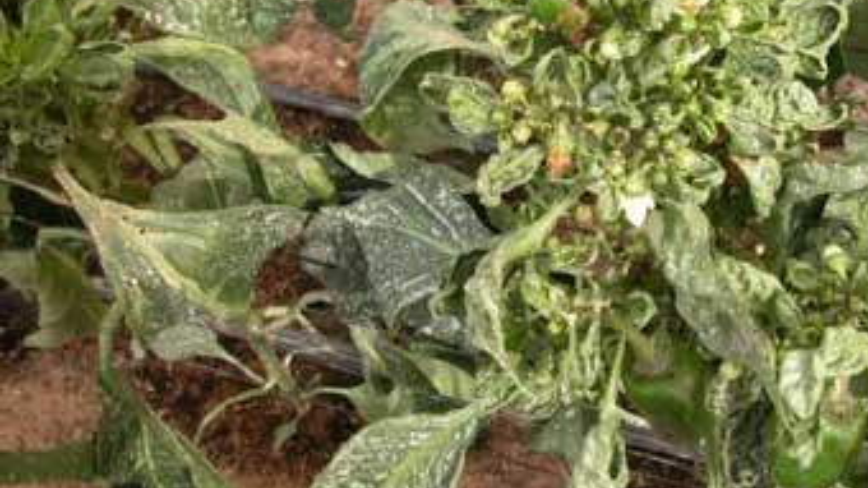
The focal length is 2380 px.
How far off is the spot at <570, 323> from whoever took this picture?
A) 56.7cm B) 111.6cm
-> B) 111.6cm
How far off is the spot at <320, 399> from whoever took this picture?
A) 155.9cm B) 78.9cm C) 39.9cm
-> A) 155.9cm
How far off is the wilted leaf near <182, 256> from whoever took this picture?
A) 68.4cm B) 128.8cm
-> B) 128.8cm
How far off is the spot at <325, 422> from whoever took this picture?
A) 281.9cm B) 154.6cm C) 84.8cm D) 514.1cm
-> B) 154.6cm
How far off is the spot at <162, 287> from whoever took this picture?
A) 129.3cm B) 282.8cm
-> A) 129.3cm
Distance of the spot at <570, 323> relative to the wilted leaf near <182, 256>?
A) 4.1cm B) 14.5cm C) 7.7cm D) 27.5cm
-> D) 27.5cm
